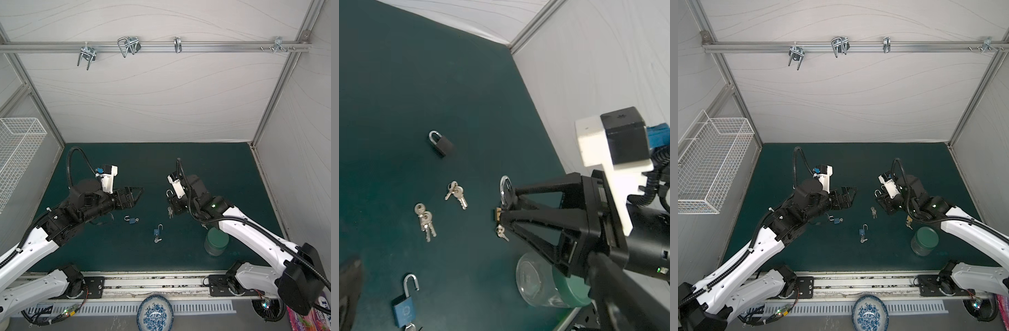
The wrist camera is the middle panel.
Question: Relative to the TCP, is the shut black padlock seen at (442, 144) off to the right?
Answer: no

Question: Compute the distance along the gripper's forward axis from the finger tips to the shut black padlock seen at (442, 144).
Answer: About 13.3 in.

